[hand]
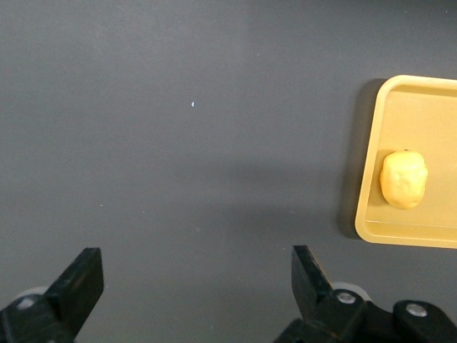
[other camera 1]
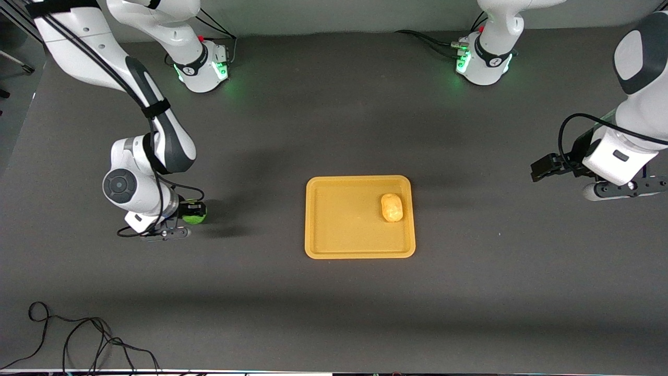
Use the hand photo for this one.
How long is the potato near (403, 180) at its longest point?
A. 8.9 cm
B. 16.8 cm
A
